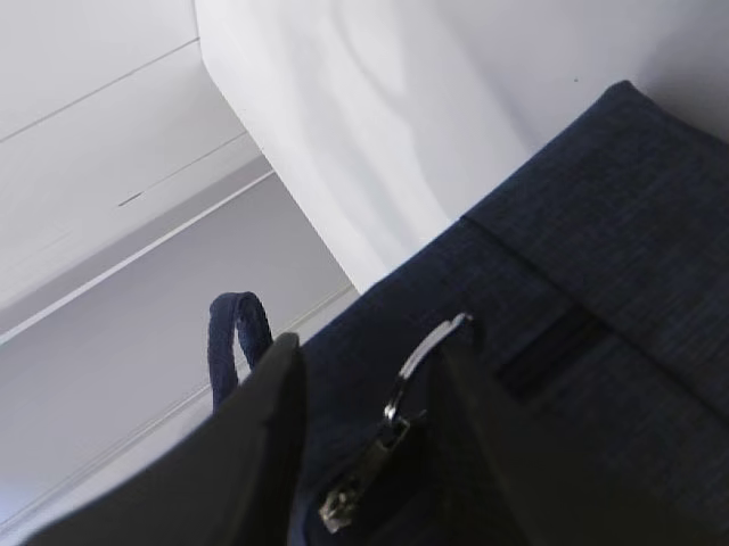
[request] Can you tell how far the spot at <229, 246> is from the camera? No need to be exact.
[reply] Around 1.24 metres
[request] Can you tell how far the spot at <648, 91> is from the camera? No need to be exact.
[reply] Around 0.20 metres
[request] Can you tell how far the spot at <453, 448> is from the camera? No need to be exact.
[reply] Around 0.09 metres
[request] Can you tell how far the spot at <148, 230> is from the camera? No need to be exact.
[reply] Around 1.20 metres
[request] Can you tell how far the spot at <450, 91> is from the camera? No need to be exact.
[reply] Around 0.30 metres
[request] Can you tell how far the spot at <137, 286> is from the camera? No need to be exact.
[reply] Around 1.19 metres
